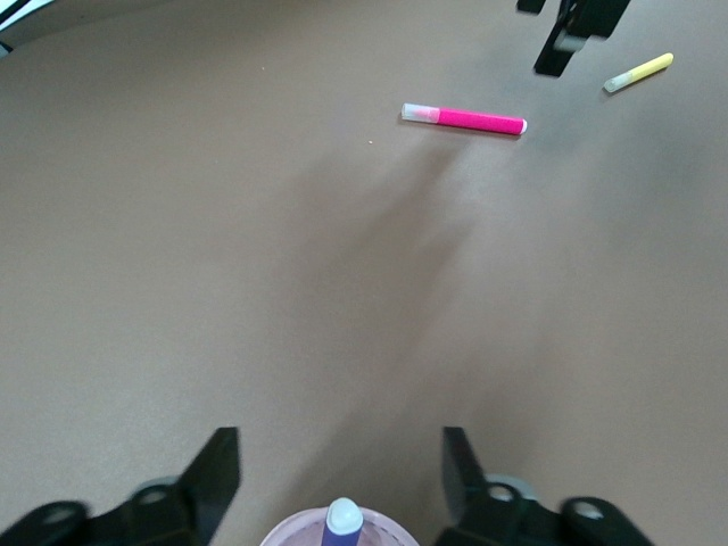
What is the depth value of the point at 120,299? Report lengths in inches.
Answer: 12.0 inches
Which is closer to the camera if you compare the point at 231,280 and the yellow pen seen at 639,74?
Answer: The point at 231,280
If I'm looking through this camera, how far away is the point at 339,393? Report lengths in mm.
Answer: 306 millimetres
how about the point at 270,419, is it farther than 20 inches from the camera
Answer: Nope
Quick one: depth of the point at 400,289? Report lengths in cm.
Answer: 35.1 centimetres
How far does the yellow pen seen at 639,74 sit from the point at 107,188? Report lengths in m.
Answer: 0.593 metres
